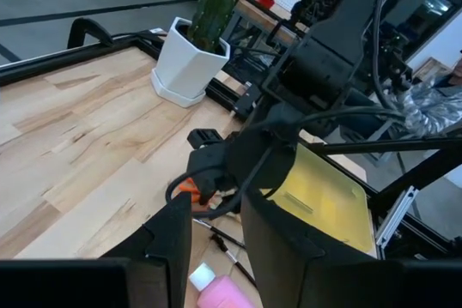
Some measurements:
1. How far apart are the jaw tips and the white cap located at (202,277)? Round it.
25 centimetres
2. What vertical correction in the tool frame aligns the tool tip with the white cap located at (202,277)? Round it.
19 centimetres down
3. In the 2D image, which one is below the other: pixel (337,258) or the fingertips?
pixel (337,258)
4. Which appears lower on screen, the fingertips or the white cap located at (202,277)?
the white cap located at (202,277)
